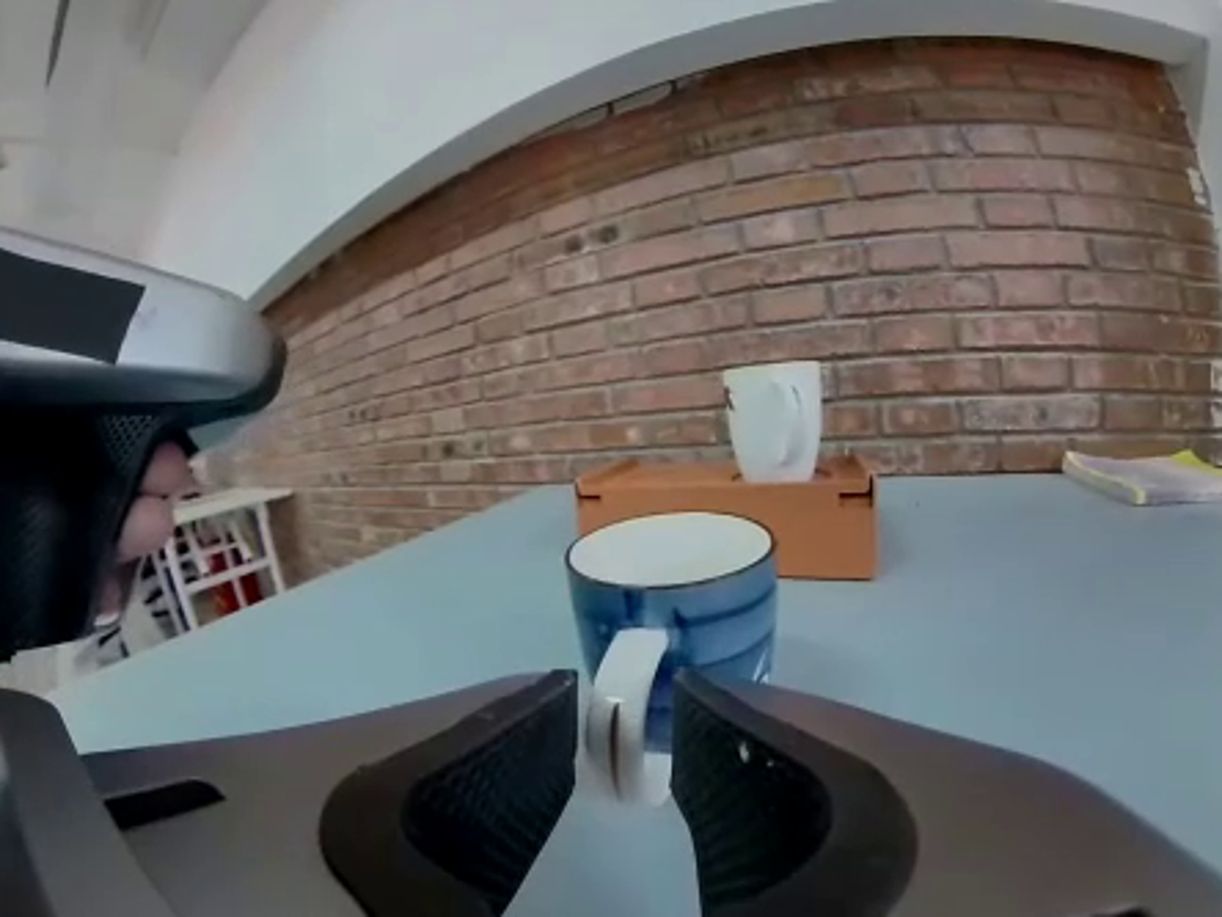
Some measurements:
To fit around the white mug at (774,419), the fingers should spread 6.9 centimetres.
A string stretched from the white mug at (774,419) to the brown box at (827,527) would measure 8.4 centimetres.
